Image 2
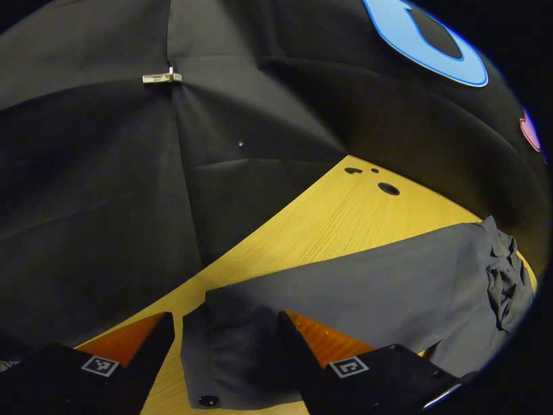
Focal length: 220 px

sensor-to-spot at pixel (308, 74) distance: 44.1 centimetres.
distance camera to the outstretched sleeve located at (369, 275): 22.9 centimetres.
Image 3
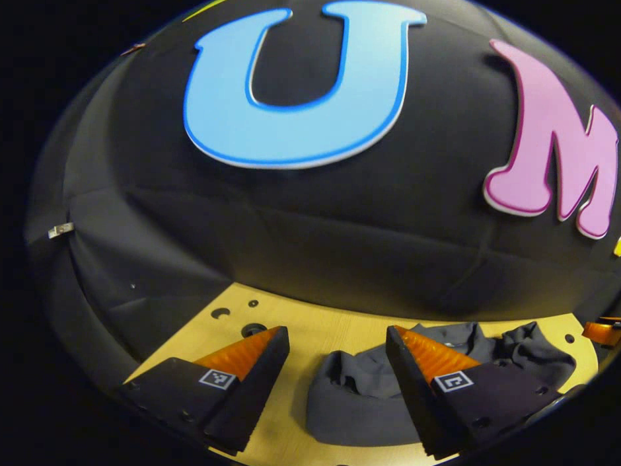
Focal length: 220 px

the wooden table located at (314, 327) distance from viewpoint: 38.5 centimetres.
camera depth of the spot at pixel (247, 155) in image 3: 23.9 centimetres.
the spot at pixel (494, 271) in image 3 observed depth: 23.3 centimetres.
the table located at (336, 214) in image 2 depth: 33.3 centimetres.
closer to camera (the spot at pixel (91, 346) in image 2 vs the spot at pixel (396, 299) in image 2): The spot at pixel (91, 346) in image 2.
